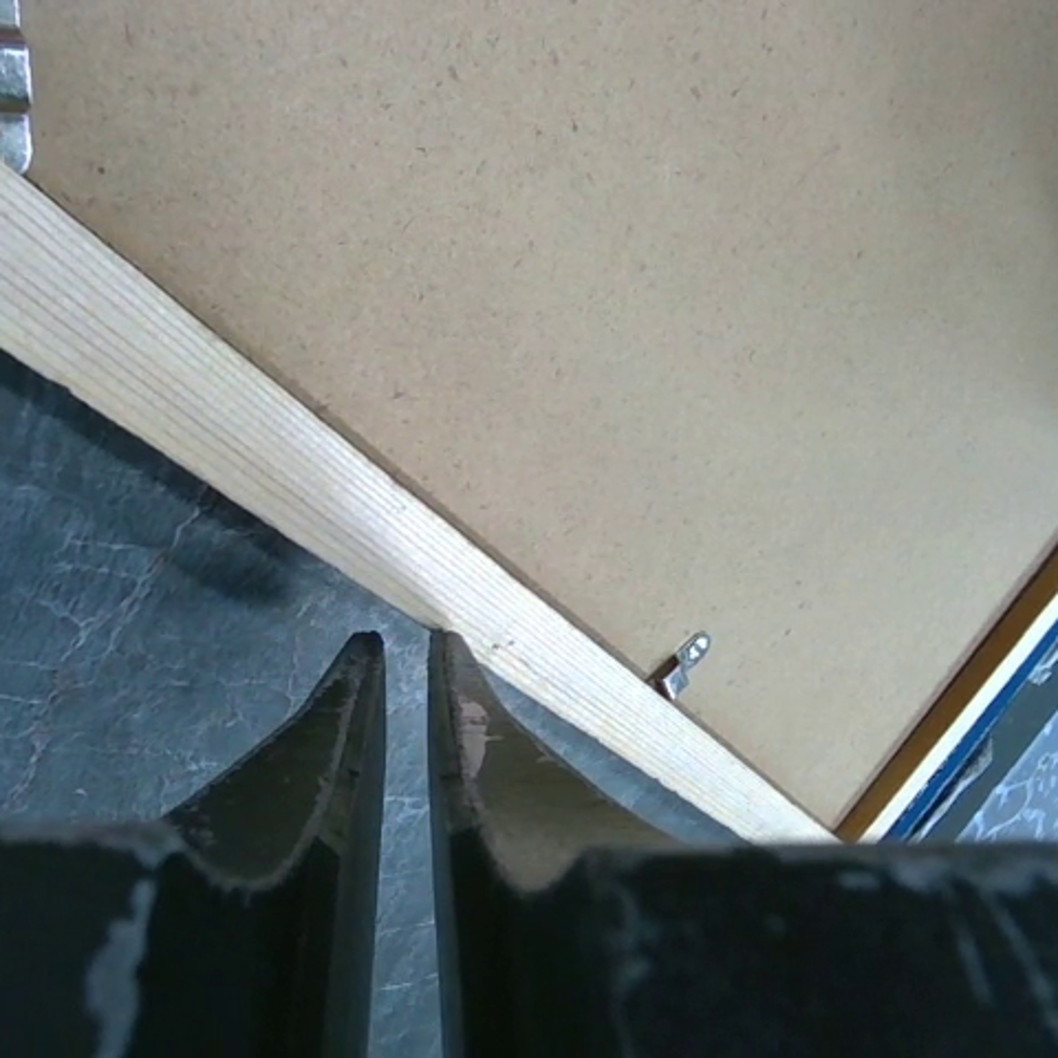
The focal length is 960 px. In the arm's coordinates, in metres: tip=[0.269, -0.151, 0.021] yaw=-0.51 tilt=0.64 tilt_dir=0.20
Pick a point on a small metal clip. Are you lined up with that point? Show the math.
Small metal clip: pixel (675, 673)
Spot straight below the gripper: (355, 604)
Offset right in the image ≈ 0.069 m
Offset up in the image ≈ -0.034 m
Image right, in the arm's axes = (cos(yaw), sin(yaw)) = (cos(-0.51), sin(-0.51)) = (0.873, -0.488)
Image up, in the arm's axes = (-sin(yaw), cos(yaw)) = (0.488, 0.873)
Move = offset right × image right + offset up × image up = 0.069 × (0.873, -0.488) + (-0.034) × (0.488, 0.873) = (0.044, -0.063) m
Goal = tip + move = (0.269, -0.151) + (0.044, -0.063) = (0.313, -0.214) m
Distance to move = √(0.044² + (-0.063)²) = 0.077 m
Lined up (within 0.02 m)? 0.077 ≥ 0.02, so no
